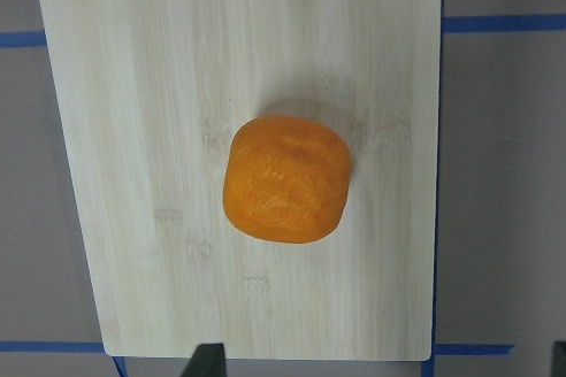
### Sideways move to line up with the orange, please. (in centimeters) Use a full sentence.
Centering the tool tip on the orange calls for a sideways translation of 4.1 cm left.

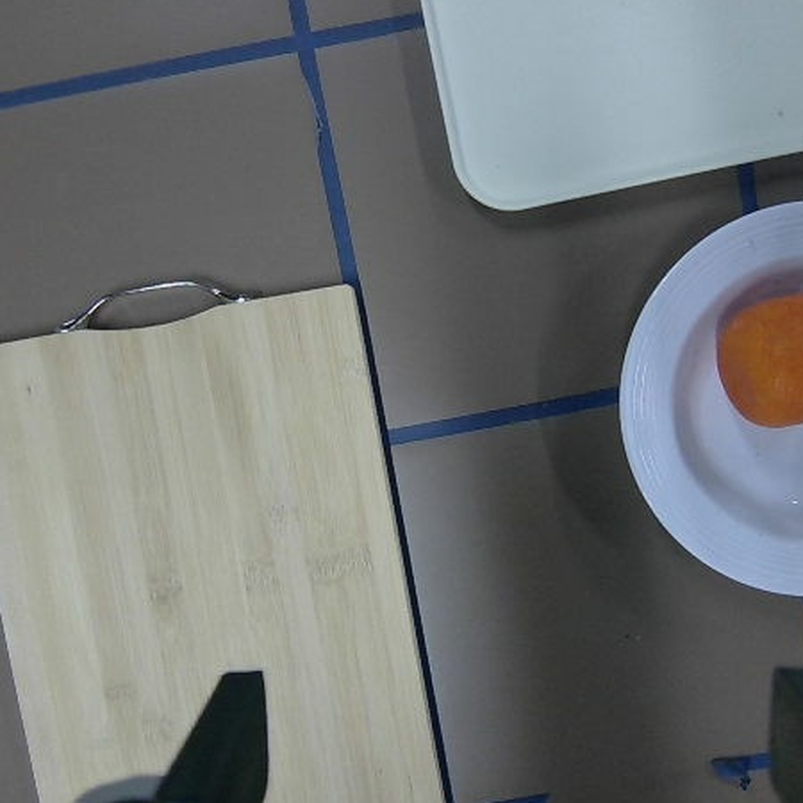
### Sideways move to line up with the orange, please. (in centimeters) Use a full sentence.
Centering the tool tip on the orange calls for a sideways translation of 16.3 cm right.

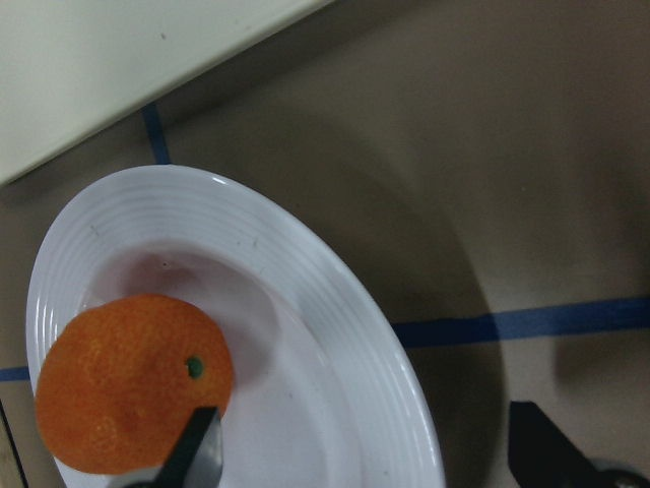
### Sideways move to line up with the white round plate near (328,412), please. (in centimeters) Use a full sentence.
Centering the tool tip on the white round plate calls for a sideways translation of 1.1 cm left.

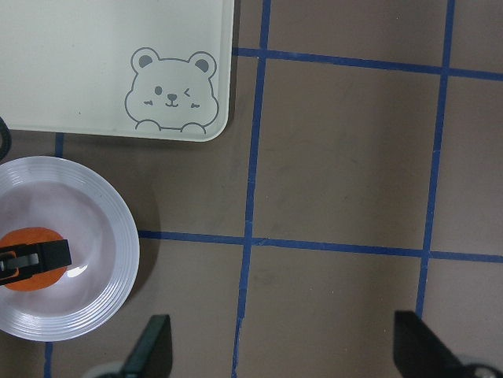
### Sideways move to line up with the white round plate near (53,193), please. (in centimeters) Use a full sentence.
Centering the tool tip on the white round plate calls for a sideways translation of 25.4 cm left.

